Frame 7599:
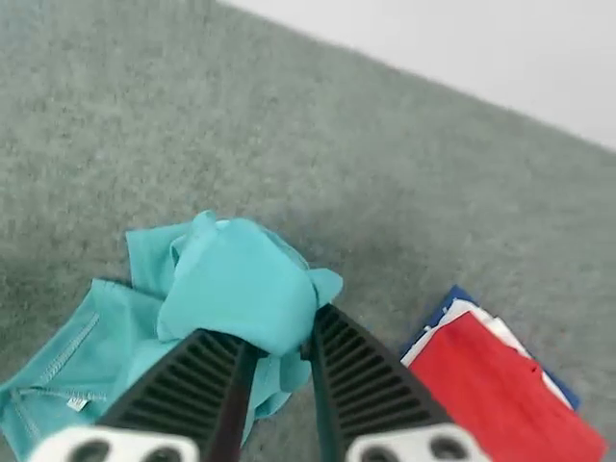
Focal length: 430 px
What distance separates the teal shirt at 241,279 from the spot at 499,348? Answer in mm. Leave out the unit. 294
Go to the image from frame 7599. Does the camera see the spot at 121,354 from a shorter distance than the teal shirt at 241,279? No
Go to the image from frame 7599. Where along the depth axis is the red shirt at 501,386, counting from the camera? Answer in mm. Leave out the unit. 336
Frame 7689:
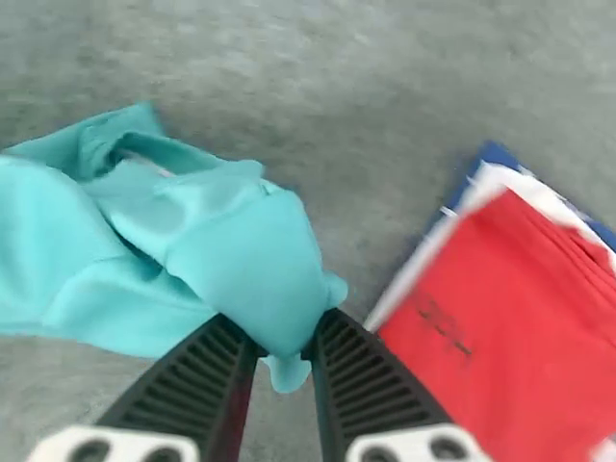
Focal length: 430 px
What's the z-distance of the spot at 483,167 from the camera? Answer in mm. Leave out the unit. 278
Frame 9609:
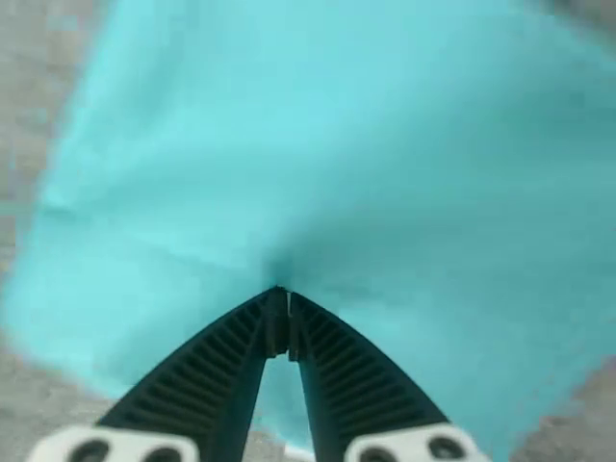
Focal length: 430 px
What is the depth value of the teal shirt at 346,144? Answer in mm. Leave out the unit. 134
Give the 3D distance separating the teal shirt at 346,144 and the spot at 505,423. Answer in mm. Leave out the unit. 133
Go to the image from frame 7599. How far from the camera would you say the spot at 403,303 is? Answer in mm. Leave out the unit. 398
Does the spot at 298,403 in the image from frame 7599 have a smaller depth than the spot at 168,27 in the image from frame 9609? No
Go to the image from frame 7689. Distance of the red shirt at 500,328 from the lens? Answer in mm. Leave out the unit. 248
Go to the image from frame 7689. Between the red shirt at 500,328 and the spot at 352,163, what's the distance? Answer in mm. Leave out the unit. 132
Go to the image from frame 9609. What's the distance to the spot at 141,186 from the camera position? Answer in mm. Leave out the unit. 141
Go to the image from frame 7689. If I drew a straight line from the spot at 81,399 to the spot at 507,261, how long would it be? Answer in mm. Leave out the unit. 263
